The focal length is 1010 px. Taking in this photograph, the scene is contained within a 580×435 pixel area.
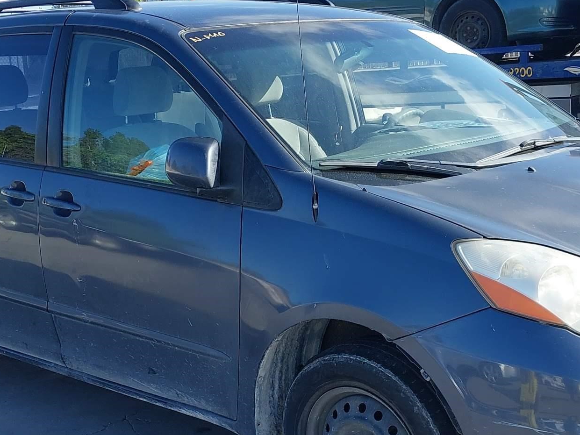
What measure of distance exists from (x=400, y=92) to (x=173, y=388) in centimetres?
151

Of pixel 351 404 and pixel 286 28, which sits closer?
pixel 351 404

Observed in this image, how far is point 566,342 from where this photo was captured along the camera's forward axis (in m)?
2.78

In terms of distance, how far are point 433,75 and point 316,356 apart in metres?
1.53

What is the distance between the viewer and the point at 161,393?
3.94m

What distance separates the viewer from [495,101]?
4.37 meters

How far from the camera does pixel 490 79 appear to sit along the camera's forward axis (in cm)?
457

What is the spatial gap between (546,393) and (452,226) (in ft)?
1.95

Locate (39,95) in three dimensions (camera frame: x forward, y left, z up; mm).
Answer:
(4457, 1090, 528)

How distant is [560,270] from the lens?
9.59 feet

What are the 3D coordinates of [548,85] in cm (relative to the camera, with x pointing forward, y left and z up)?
(901, -231, 118)

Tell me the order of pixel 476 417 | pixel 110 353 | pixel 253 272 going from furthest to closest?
pixel 110 353 > pixel 253 272 > pixel 476 417

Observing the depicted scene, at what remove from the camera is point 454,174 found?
3.51m

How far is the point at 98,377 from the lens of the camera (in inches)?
167

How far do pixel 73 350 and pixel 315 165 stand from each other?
1.48 meters

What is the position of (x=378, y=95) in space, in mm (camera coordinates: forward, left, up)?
(4068, -358, 490)

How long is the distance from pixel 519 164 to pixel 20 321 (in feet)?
7.69

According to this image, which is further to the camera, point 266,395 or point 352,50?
point 352,50

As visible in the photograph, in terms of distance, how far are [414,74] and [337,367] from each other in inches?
62.0

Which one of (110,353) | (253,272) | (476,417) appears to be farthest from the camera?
(110,353)

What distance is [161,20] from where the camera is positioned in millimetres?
4153

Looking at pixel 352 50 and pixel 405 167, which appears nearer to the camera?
pixel 405 167

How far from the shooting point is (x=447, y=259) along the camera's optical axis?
3.00m
